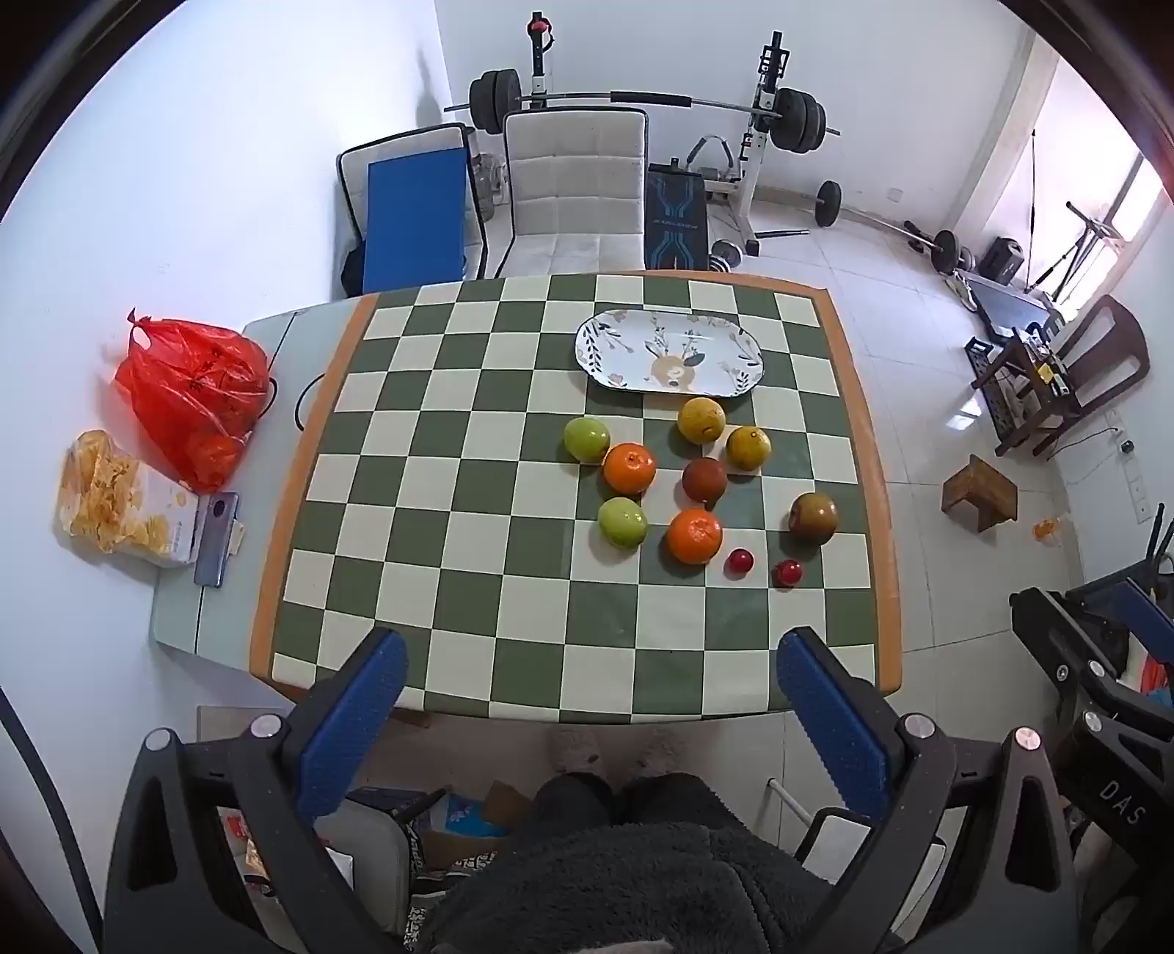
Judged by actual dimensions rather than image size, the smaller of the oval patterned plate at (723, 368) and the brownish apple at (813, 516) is the brownish apple.
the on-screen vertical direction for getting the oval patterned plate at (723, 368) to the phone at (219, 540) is down
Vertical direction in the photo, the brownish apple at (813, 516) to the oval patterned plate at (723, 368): up.
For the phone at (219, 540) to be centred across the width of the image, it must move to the right.
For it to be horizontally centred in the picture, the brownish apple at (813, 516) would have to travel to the left.
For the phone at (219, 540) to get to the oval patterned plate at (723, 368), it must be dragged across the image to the right.
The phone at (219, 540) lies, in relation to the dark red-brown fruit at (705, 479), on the left side of it in the image.
